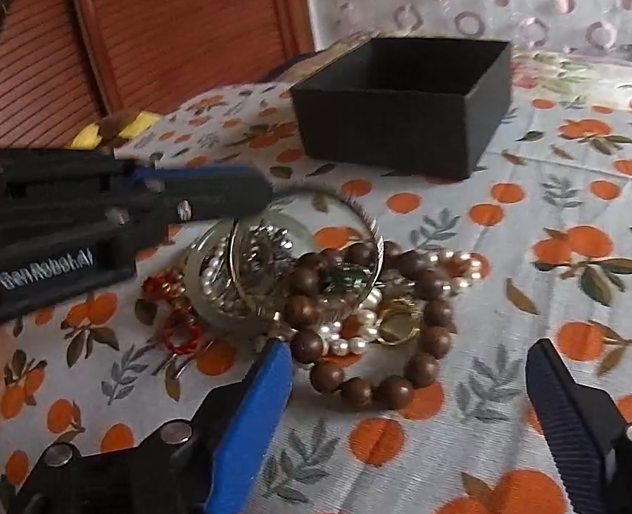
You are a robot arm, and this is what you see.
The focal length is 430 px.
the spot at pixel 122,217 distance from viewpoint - 10.8 cm
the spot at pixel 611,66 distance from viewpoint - 97.0 cm
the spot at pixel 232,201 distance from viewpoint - 15.6 cm
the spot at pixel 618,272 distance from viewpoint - 17.1 cm
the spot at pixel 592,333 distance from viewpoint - 15.4 cm
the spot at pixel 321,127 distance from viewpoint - 28.9 cm
